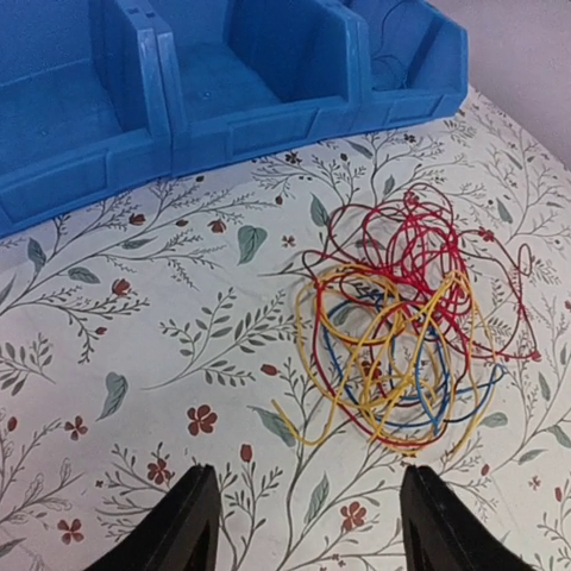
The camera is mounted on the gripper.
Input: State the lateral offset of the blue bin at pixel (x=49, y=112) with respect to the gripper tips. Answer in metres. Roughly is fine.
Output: To line the gripper up with the blue bin at pixel (x=49, y=112), it needs to move 0.23 metres left.
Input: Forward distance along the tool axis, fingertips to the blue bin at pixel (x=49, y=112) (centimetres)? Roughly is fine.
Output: Counting only the direction the gripper points, the blue bin at pixel (x=49, y=112) is ahead of the jaw tips by 25 centimetres.
